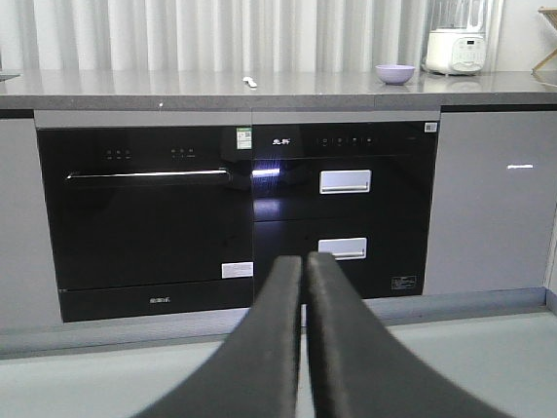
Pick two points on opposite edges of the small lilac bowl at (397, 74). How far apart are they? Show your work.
Real size ≈ 11.4 cm
Endpoints: (377, 74), (412, 74)
Size in the image = 412 - 377 = 35 px
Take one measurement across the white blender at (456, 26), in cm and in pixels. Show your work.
Real size ≈ 20.9 cm
Endpoints: (431, 26), (484, 28)
Size in the image = sqrt((484 - 431)^2 + (28 - 26)^2) = 53 px
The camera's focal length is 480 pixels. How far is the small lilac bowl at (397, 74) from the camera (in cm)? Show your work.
Distance from the camera = focal length * real size / size in the image = 480 * 11.4 / 35 = 156.3 cm
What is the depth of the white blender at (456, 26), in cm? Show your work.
Distance from the camera = focal length * real size / size in the image = 480 * 20.9 / 53 = 189.3 cm
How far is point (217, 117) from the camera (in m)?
1.374
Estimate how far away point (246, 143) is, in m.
1.413
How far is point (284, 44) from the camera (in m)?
1.970
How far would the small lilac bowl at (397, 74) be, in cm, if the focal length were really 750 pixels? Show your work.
Distance from the camera = focal length * real size / size in the image = 750 * 11.4 / 35 = 244.3 cm
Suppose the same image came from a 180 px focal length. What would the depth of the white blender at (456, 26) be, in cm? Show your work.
Distance from the camera = focal length * real size / size in the image = 180 * 20.9 / 53 = 71.0 cm
